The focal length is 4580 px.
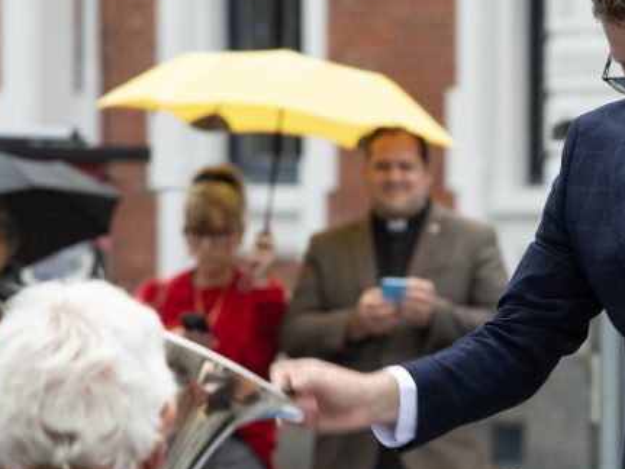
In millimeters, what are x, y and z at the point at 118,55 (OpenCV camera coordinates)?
(-1309, -1202, 30901)

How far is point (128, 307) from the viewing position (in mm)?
6194

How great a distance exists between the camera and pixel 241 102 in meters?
16.8

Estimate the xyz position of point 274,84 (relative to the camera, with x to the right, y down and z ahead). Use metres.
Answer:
(-0.14, -0.56, 17.29)

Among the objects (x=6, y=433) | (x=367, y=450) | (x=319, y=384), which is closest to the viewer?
(x=6, y=433)

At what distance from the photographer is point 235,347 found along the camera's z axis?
16.4 m

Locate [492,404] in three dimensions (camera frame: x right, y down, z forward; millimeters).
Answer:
(336, 317, 8549)

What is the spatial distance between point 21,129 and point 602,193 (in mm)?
15140

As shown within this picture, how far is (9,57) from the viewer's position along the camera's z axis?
102 feet

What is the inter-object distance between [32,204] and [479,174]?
35.5ft

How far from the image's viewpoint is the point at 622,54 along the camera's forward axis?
813 centimetres

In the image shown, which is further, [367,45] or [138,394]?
[367,45]

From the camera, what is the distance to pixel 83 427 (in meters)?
5.97

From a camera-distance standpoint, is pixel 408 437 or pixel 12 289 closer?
pixel 408 437

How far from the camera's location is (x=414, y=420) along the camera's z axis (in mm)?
8309

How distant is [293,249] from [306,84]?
1196 cm

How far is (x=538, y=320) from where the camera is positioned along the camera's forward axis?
8629 millimetres

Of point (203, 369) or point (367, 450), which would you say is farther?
point (367, 450)

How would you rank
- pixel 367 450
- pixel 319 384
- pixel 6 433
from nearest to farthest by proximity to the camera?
pixel 6 433 < pixel 319 384 < pixel 367 450

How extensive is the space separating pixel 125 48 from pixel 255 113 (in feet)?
41.4

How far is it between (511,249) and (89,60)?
4.41 metres

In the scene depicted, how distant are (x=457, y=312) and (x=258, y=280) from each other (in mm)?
1636

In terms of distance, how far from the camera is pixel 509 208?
2772cm
